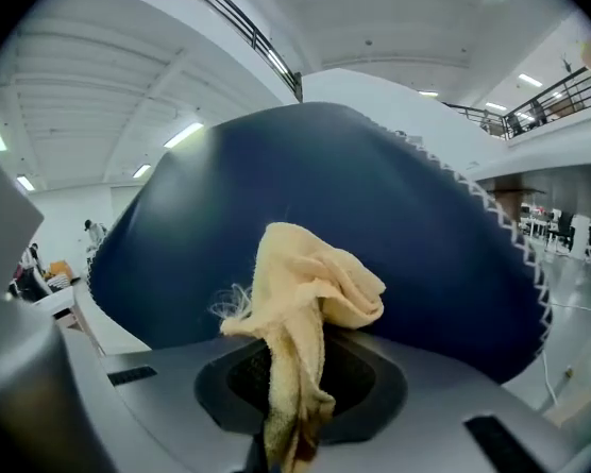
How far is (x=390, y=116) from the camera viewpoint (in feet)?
7.197

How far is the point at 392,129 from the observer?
2.218m

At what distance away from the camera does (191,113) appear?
6.795 ft

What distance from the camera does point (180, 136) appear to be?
2243 millimetres

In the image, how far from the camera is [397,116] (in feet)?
7.055

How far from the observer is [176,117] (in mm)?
2039

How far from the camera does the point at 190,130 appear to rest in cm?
215.1

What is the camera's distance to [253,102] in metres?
2.197
